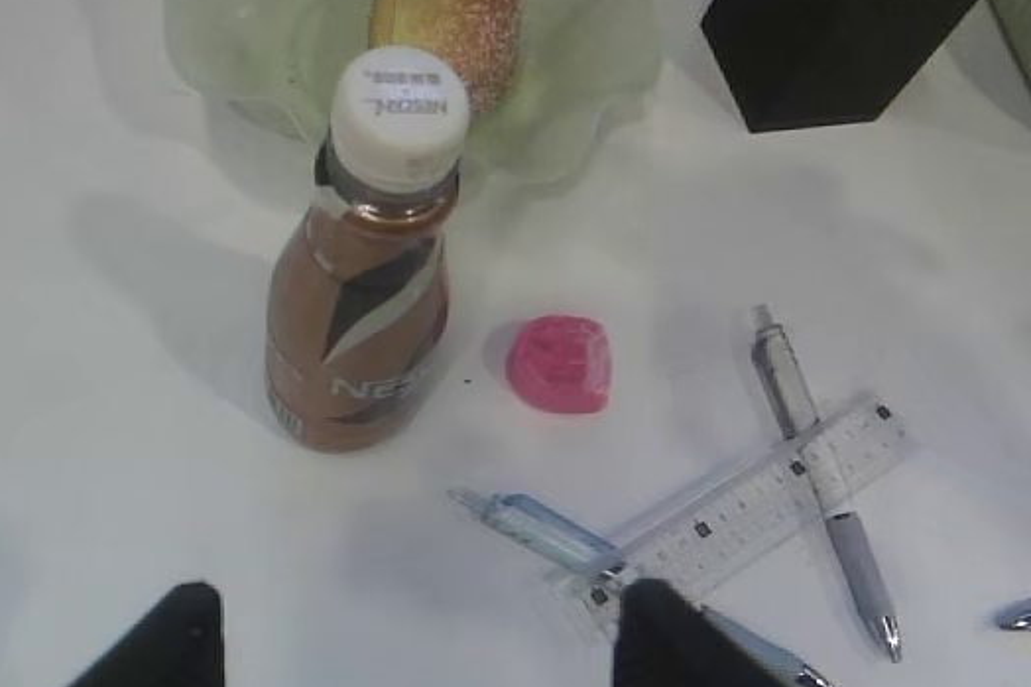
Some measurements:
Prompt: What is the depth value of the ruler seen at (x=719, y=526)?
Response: Roughly 36.2 centimetres.

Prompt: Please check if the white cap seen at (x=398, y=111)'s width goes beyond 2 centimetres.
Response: Yes

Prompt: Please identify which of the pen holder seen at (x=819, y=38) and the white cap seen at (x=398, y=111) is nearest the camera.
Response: That would be the white cap.

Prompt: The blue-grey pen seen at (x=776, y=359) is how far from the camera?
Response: 40.3 centimetres from the camera.

